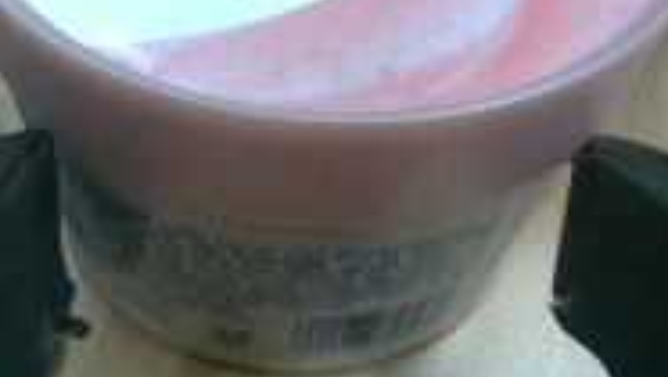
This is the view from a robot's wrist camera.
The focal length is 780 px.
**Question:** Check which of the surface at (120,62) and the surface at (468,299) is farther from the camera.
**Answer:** Farther: the surface at (468,299)

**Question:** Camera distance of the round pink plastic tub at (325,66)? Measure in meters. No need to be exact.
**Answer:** Maybe 0.07 m.

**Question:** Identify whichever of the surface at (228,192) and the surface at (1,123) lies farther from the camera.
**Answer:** The surface at (1,123) is further away.

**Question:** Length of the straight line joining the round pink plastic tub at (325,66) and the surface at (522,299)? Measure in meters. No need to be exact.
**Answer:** 0.09 m

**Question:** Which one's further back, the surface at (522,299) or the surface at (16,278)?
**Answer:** My answer is the surface at (522,299).

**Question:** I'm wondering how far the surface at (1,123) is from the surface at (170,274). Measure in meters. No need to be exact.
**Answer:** approx 0.08 m

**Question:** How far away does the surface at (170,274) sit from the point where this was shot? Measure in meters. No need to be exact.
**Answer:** Somewhere near 0.09 m.

